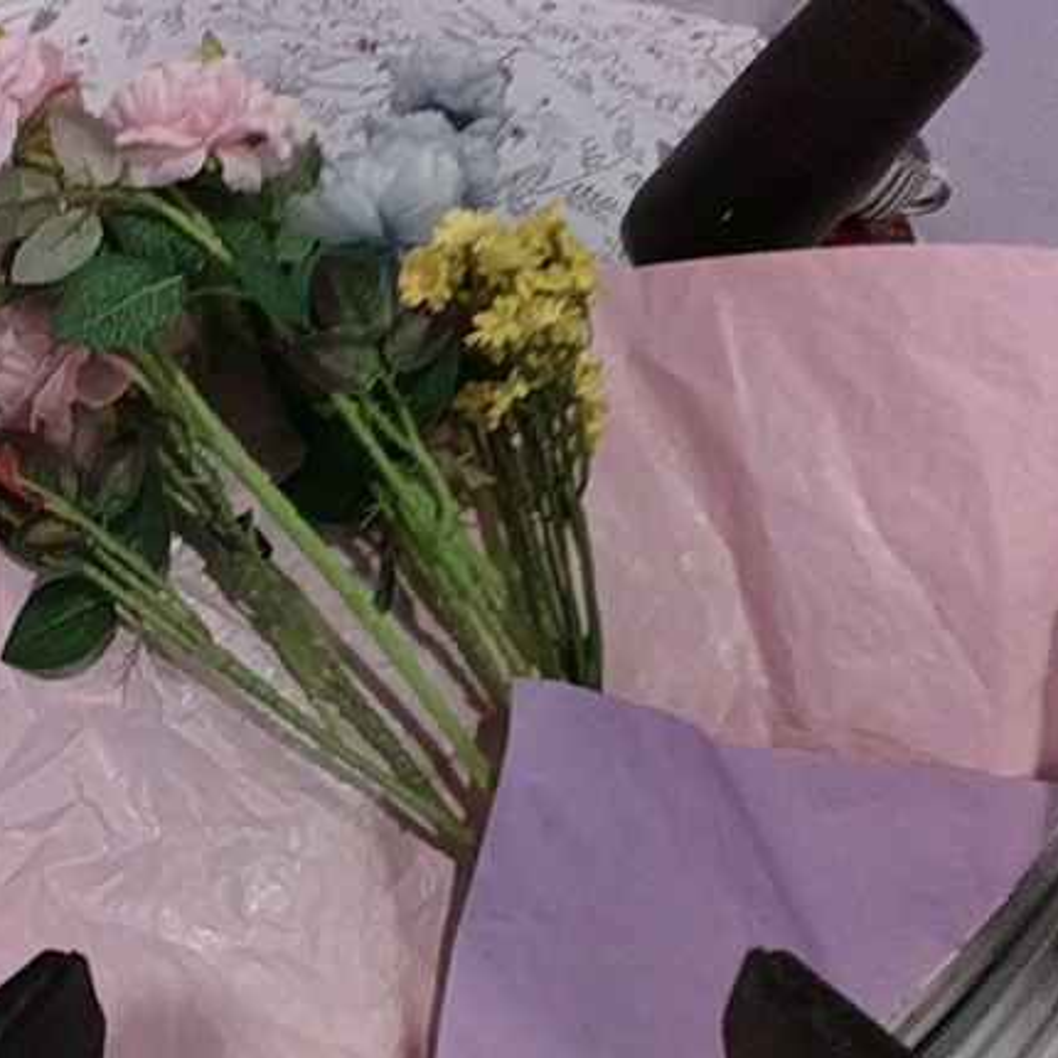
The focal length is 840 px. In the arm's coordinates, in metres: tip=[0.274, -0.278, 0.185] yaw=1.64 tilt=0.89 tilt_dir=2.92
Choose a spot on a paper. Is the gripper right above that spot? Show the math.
Paper: at (874, 444)
Where the gripper would land: (233, 940)
Error right in the picture ≈ 0.244 m
Error up in the picture ≈ 0.189 m
Picture right, in the arm's axes = (cos(yaw), sin(yaw)) = (cos(1.64), sin(1.64)) = (-0.069, 0.998)
Picture up, in the arm's axes = (-sin(yaw), cos(yaw)) = (-0.998, -0.069)
Move = error right * picture right + error up * picture up = 0.244 * (-0.069, 0.998) + 0.189 * (-0.998, -0.069) = (-0.205, 0.230) m
Goal = tip + move = (0.274, -0.278) + (-0.205, 0.230) = (0.069, -0.048) m
Length of the move = sqrt((-0.205)^2 + 0.230^2) = 0.308 m
Lined up (within 0.02 m)? 0.308 >= 0.02, so no
